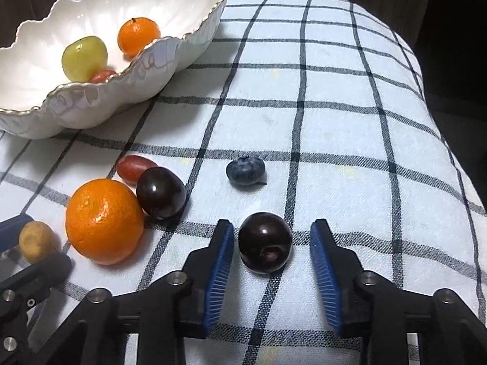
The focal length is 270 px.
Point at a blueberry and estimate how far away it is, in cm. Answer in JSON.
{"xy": [246, 170], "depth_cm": 14.5}
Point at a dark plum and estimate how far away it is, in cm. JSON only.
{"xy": [264, 234], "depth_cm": 11.1}
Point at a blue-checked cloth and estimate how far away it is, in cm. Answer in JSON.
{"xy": [303, 83], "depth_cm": 21.8}
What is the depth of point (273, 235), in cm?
11.1
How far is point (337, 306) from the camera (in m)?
0.071
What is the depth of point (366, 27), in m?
0.291
